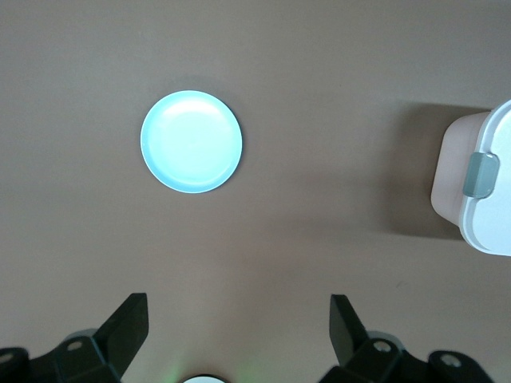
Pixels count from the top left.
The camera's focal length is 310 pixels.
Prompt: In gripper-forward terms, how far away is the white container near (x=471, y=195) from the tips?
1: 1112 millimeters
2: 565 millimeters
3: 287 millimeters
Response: 3: 287 millimeters

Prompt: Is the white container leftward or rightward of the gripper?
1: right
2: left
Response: 1: right

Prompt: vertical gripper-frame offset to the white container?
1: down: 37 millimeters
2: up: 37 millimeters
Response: 2: up: 37 millimeters

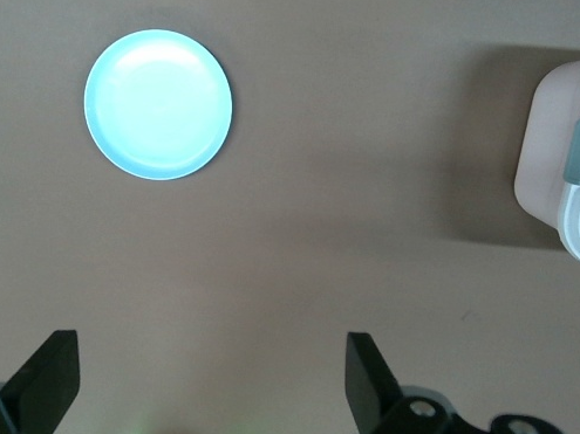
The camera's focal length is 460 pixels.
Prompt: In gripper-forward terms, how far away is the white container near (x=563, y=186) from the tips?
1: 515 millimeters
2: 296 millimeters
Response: 2: 296 millimeters

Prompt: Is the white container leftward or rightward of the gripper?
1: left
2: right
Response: 2: right

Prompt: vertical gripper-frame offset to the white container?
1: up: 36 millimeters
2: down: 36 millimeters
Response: 1: up: 36 millimeters

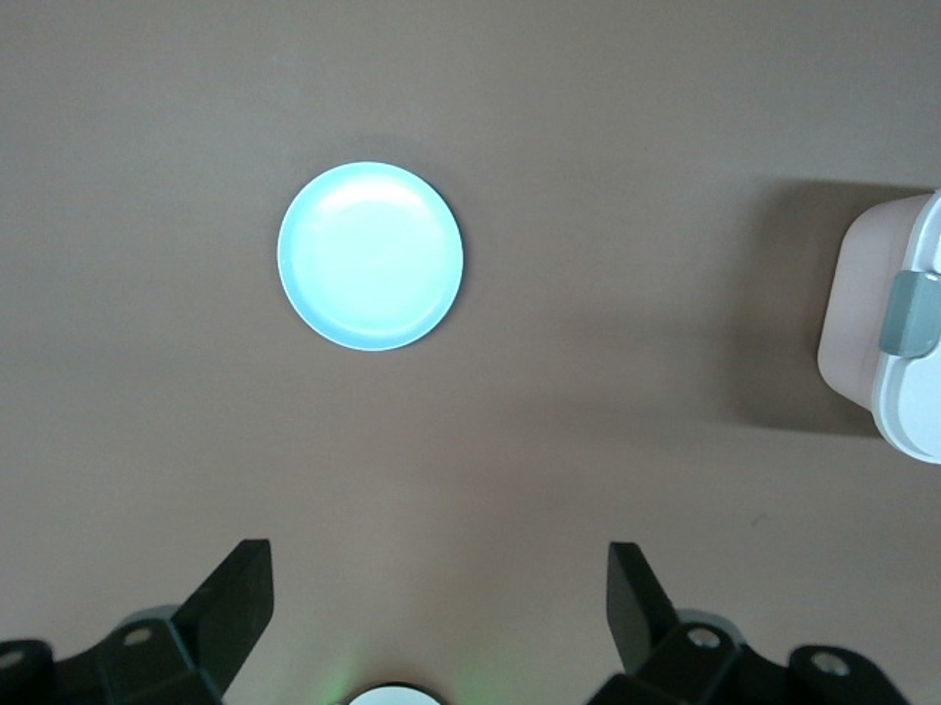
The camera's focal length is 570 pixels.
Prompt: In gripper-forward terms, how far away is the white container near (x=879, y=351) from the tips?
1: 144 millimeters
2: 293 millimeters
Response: 2: 293 millimeters

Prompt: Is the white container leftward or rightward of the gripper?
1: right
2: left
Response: 1: right

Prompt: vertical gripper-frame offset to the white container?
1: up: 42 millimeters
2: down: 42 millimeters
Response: 1: up: 42 millimeters

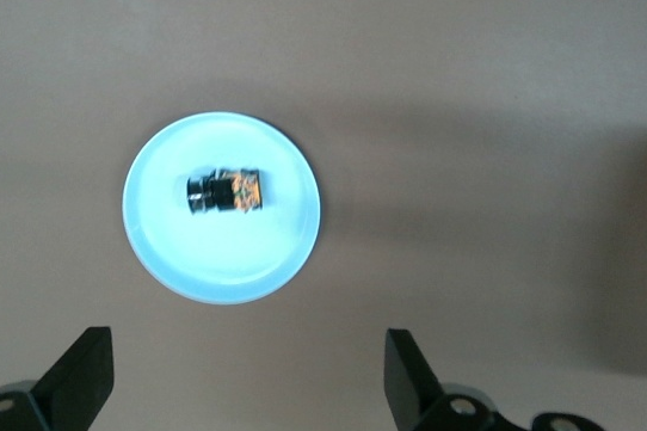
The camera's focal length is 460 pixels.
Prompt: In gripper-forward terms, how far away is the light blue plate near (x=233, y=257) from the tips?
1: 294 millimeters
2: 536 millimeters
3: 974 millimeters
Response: 1: 294 millimeters

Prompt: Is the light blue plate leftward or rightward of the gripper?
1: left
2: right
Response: 1: left

